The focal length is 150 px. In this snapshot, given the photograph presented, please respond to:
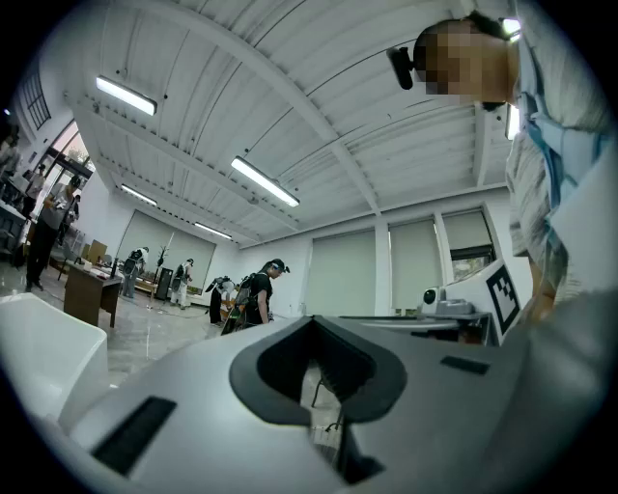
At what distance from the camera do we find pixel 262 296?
140.2 cm

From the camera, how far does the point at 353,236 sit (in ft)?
9.535

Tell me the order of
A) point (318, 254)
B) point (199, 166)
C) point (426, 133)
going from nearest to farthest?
point (426, 133), point (199, 166), point (318, 254)

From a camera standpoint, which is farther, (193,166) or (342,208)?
(342,208)

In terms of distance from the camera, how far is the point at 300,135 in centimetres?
151.2

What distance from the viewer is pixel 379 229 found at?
2.453 m

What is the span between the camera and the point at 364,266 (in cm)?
254.0

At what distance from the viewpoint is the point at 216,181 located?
2.148 m

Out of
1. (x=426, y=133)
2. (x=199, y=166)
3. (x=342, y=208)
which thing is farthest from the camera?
(x=342, y=208)

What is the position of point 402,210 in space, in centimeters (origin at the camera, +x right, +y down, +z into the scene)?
(162.1, -63.5, 226.2)

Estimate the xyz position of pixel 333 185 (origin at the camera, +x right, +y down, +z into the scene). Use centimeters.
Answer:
(39.4, -100.8, 226.6)

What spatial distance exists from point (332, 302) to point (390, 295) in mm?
1099

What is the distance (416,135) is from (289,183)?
196.9 centimetres

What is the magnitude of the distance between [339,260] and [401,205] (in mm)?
1562

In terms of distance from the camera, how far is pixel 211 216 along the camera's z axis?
11.845ft

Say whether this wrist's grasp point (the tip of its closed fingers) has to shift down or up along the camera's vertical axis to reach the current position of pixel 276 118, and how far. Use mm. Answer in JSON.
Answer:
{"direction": "up", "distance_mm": 1522}

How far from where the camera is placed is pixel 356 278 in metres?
2.554

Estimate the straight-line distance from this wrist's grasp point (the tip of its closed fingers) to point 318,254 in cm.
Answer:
326.6

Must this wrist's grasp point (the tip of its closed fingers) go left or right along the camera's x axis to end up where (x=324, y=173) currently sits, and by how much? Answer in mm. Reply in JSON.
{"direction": "right", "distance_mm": 223}

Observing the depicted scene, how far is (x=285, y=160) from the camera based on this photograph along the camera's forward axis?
1.896 metres

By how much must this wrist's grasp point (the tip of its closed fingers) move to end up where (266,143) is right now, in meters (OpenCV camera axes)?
(-0.583, -1.427, 1.532)

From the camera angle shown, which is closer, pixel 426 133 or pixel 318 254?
pixel 426 133

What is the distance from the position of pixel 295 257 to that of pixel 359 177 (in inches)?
95.42

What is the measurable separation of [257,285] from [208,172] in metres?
2.120

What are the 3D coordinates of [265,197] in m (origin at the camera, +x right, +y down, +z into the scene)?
(-0.897, -1.002, 2.776)

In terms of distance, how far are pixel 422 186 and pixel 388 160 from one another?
79.5 centimetres

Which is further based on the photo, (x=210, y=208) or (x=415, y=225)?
(x=210, y=208)
